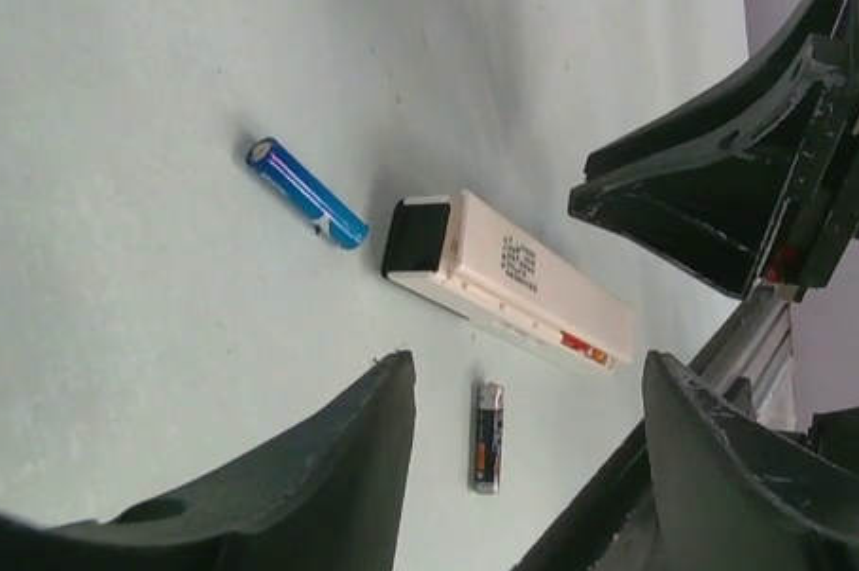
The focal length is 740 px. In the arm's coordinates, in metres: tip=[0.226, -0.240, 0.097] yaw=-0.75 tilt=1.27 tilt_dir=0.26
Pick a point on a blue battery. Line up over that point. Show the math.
Blue battery: at (271, 159)
Spot straight below the gripper: (223, 340)
Gap right in the picture ≈ 0.007 m
Gap up in the picture ≈ 0.049 m
Picture right, in the arm's axes = (cos(yaw), sin(yaw)) = (cos(-0.75), sin(-0.75)) = (0.732, -0.682)
Picture up, in the arm's axes = (-sin(yaw), cos(yaw)) = (0.682, 0.732)
Move = gap right * picture right + gap up * picture up = 0.007 * (0.732, -0.682) + 0.049 * (0.682, 0.732) = (0.039, 0.031) m
Target = tip + move = (0.226, -0.240) + (0.039, 0.031) = (0.265, -0.209) m
Length of the move = sqrt(0.039^2 + 0.031^2) = 0.050 m
Lined up before moving (within 0.02 m)? 0.050 >= 0.02, so no
